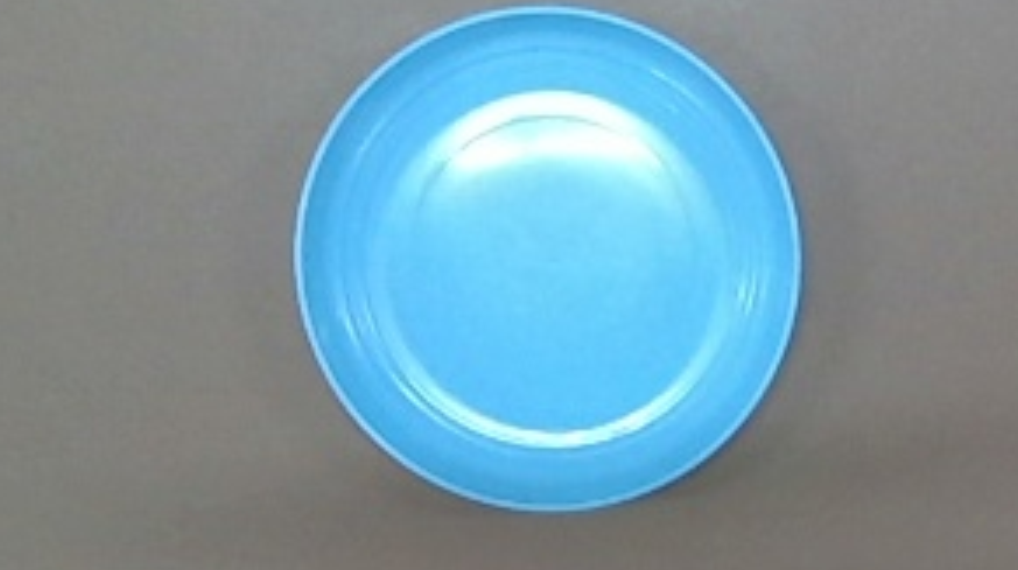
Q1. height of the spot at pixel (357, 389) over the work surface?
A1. 0.7 inches

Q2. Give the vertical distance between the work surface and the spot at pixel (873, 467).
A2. 0.0 inches

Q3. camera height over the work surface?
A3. 21.9 inches

